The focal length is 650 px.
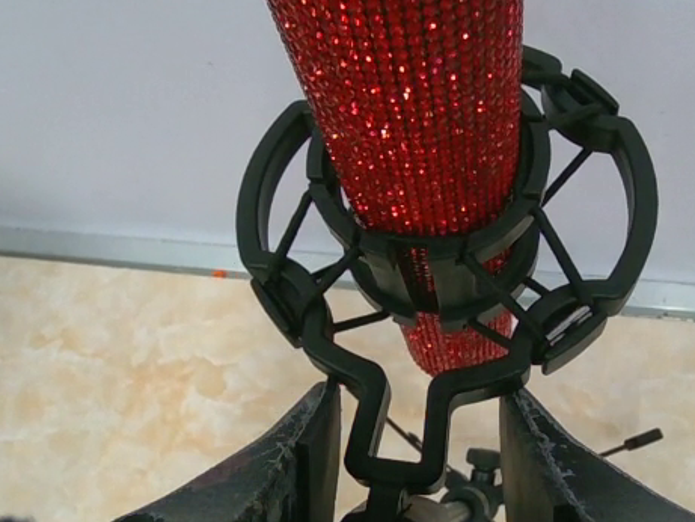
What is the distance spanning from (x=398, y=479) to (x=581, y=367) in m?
0.35

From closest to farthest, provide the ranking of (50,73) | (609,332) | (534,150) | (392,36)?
(392,36) → (534,150) → (50,73) → (609,332)

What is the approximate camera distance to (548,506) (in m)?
0.08

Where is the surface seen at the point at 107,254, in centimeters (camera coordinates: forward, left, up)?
(57.3, 19.5, 0.4)

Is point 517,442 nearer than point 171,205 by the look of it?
Yes

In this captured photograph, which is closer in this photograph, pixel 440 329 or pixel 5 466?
pixel 440 329

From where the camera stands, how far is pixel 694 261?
1.432 ft

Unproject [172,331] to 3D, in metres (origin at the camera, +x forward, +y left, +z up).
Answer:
(0.514, 0.130, -0.054)

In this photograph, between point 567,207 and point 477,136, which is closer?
point 477,136

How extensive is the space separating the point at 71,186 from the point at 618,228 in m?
0.40

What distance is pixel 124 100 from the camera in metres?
0.41

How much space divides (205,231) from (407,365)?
0.669ft

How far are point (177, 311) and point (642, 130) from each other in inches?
14.13

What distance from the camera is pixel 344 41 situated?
3.69 inches

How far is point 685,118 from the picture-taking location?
31.3 centimetres

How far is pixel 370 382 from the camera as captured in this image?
5.09 inches

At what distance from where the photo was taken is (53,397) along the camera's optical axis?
1.675 feet

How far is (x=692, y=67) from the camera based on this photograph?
0.930 ft

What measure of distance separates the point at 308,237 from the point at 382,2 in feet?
1.42

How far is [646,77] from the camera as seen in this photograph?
0.30 m

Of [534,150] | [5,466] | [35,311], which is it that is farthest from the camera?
[35,311]

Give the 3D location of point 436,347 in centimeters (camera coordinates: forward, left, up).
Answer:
(16.4, -2.3, -2.2)

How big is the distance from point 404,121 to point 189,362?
425 mm
